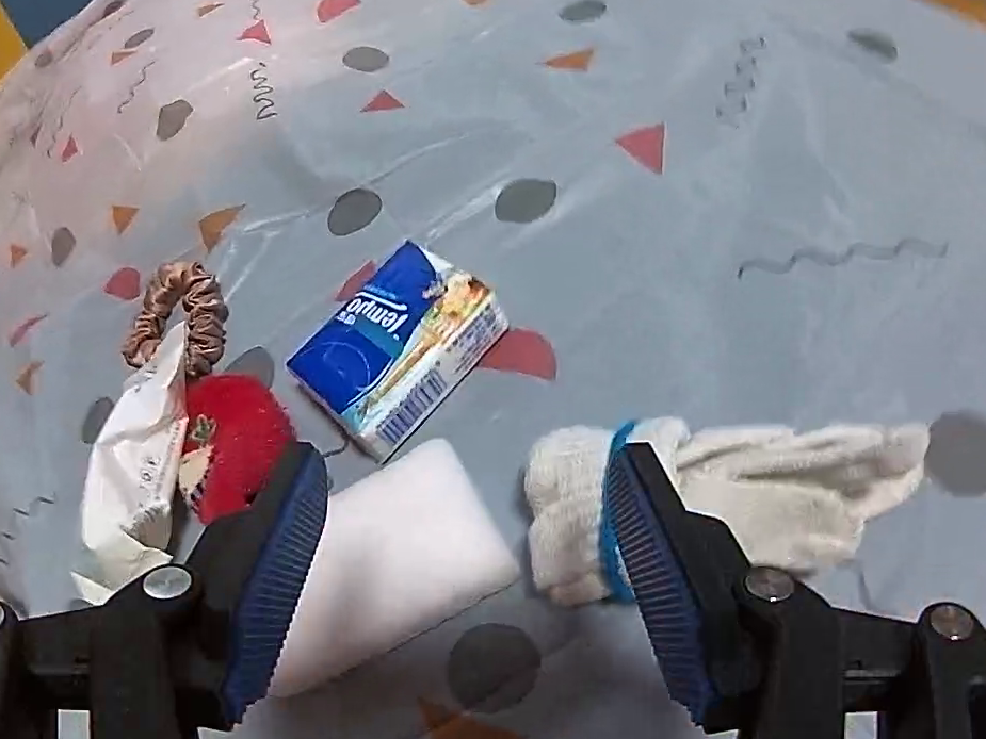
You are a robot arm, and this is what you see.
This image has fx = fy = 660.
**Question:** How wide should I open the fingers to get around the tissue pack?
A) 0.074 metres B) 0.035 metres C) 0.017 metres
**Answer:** A

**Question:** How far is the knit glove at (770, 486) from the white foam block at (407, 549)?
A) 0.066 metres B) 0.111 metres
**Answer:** B

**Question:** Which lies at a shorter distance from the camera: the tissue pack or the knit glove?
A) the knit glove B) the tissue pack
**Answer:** A

